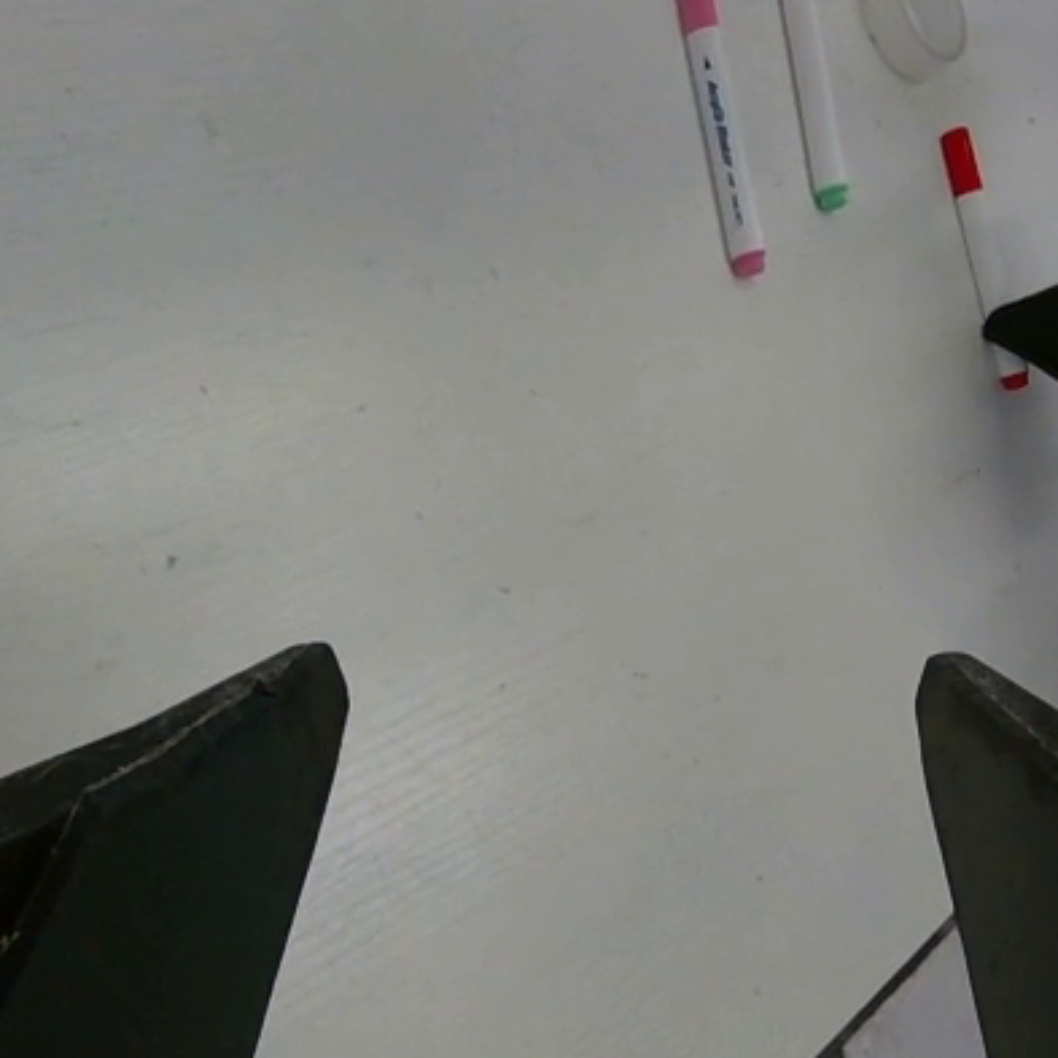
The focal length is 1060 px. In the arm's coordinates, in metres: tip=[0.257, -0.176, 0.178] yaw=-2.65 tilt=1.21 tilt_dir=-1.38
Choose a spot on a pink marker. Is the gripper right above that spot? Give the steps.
Pink marker: at (698, 17)
Where the gripper would land: (262, 722)
Gap right in the image ~ 0.129 m
Gap up in the image ~ 0.263 m
Image right, in the arm's axes = (cos(yaw), sin(yaw)) = (cos(-2.65), sin(-2.65)) = (-0.882, -0.472)
Image up, in the arm's axes = (-sin(yaw), cos(yaw)) = (0.472, -0.882)
Move = gap right * image right + gap up * image up = 0.129 * (-0.882, -0.472) + 0.263 * (0.472, -0.882) = (0.010, -0.293) m
New position = tip + move = (0.257, -0.176) + (0.010, -0.293) = (0.267, -0.469) m
Distance to move = sqrt(0.010**2 + (-0.293)**2) = 0.293 m
Lined up (within 0.02 m)? 0.293 >= 0.02, so no
